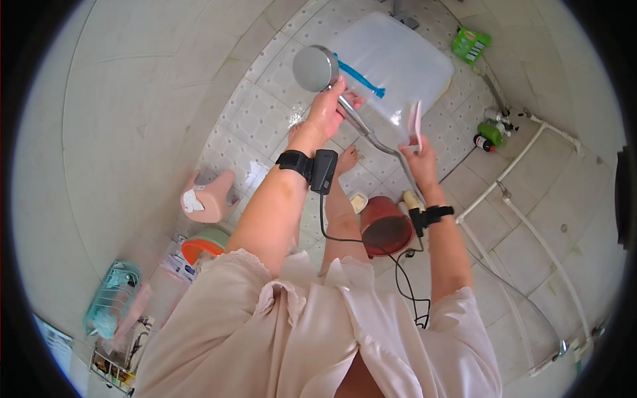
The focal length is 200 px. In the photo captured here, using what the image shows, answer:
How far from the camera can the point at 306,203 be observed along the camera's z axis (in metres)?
1.265

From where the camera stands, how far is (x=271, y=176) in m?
0.310

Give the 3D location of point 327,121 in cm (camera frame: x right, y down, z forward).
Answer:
(1.0, -14.5, 36.1)

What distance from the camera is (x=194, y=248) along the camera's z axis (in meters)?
1.176

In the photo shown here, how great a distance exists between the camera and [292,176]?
312 mm

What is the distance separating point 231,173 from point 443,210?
1134 millimetres

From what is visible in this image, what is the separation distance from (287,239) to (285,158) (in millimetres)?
129

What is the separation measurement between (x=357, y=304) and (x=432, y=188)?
31.6 centimetres

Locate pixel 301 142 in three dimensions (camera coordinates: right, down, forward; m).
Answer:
(-0.036, -0.096, 0.335)

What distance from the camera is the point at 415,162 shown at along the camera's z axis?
44.4cm

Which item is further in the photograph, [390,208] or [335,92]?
[390,208]

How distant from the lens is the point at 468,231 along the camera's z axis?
2.609ft

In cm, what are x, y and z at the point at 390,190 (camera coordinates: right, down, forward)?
(41.7, -5.2, 120.8)

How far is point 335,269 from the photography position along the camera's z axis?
49.9 cm

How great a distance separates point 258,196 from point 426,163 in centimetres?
37.8

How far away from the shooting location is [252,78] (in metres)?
0.859

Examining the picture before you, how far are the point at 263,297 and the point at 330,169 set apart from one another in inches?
8.33

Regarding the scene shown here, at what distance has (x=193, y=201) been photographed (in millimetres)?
950

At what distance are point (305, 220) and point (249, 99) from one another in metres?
0.820
